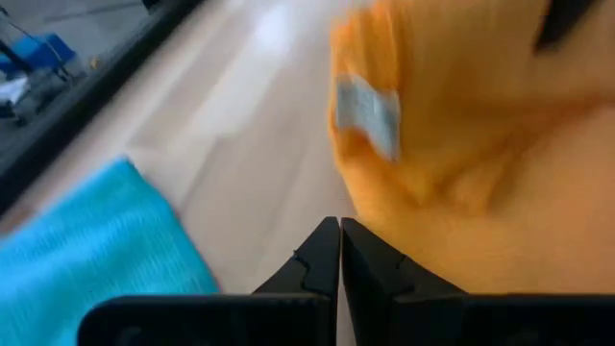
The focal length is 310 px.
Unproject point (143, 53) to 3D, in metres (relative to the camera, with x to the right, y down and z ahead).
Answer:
(-0.150, -0.111, 0.279)

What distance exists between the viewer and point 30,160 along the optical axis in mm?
211

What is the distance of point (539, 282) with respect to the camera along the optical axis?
0.093 metres

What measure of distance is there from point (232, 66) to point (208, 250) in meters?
0.149

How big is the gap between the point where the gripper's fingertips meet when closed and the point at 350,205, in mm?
26

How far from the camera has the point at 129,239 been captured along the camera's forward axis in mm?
140

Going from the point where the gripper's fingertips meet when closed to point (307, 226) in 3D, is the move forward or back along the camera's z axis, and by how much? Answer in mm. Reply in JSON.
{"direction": "forward", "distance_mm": 24}

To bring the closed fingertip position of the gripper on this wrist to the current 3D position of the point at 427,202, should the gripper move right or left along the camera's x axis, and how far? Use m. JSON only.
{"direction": "right", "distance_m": 0.031}

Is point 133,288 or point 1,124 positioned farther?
point 1,124

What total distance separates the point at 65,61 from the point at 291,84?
12.027 ft

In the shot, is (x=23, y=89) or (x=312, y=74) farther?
(x=23, y=89)

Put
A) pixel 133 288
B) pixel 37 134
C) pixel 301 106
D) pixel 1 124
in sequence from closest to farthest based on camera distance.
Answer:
pixel 133 288 → pixel 301 106 → pixel 37 134 → pixel 1 124

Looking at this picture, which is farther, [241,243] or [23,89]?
[23,89]

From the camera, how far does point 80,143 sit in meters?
0.230

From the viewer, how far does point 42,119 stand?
229 mm

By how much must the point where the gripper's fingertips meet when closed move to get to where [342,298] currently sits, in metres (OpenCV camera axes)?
(0.002, 0.025, 0.002)

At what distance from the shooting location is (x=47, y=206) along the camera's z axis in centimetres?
19.5

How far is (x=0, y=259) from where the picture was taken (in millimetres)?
144

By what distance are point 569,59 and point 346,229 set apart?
8.6 centimetres

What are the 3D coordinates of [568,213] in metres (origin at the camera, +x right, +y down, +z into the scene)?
(0.085, 0.013, 0.101)

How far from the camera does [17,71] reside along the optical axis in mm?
2805

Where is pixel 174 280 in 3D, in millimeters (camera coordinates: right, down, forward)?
(-55, 42, 125)

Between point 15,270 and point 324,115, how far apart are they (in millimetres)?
162

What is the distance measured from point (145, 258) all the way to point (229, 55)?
6.81 inches

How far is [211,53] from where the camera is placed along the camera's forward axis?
257 millimetres

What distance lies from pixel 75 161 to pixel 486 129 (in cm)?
25.2

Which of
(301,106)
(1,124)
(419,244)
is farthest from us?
(1,124)
